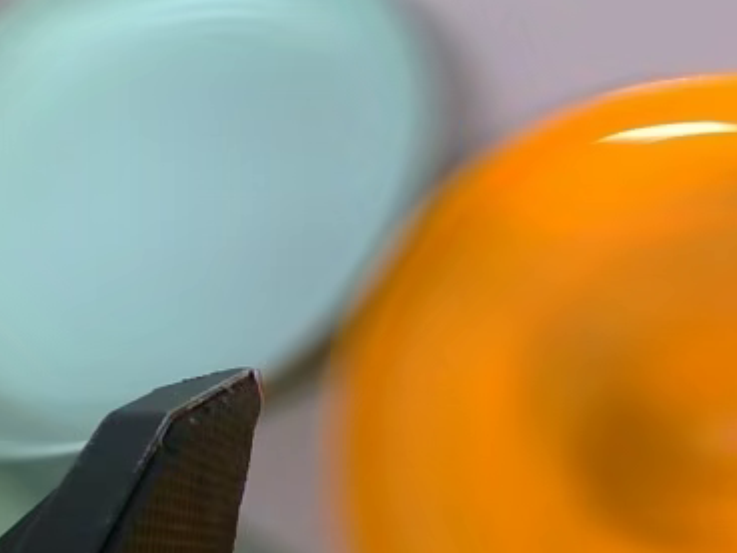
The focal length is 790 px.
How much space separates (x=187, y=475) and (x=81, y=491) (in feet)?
0.04

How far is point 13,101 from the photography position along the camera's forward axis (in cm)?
30.3

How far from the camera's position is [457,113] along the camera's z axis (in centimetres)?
25.2

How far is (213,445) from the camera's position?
8.5 centimetres

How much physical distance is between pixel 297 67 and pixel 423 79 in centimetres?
4.7

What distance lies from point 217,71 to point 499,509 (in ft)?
0.61

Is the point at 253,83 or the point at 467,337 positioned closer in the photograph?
the point at 467,337

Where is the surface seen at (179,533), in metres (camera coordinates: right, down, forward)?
(-0.018, 0.024, 0.074)

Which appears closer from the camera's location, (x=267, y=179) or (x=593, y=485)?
(x=593, y=485)

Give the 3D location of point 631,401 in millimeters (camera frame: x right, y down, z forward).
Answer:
(65, 31, 188)

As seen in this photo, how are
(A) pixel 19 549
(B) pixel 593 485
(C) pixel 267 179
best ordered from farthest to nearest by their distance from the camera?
(C) pixel 267 179
(B) pixel 593 485
(A) pixel 19 549

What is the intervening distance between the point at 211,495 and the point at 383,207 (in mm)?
160

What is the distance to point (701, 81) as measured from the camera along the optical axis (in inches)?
8.49

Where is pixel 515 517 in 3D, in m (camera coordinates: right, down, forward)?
(0.035, 0.057, 0.180)

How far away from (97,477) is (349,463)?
127mm

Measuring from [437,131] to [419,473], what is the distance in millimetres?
111

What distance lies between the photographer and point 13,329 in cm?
25.5

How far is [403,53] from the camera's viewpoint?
258 mm

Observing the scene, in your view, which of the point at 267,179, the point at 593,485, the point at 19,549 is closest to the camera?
the point at 19,549

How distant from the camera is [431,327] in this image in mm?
204

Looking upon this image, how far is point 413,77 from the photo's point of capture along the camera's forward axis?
0.832ft

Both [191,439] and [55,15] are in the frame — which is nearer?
[191,439]

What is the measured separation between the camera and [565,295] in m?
0.20
